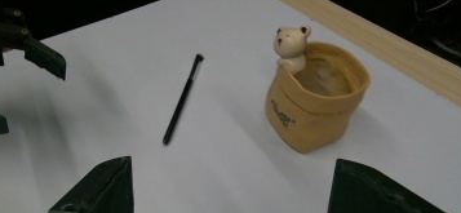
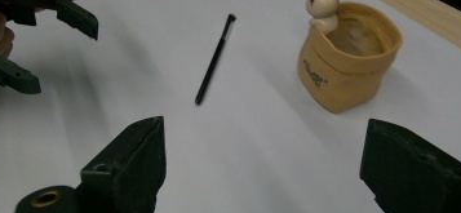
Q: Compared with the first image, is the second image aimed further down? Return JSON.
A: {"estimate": "yes"}
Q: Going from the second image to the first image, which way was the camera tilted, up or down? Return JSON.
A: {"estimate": "up"}
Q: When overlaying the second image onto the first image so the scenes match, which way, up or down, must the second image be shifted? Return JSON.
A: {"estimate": "down"}
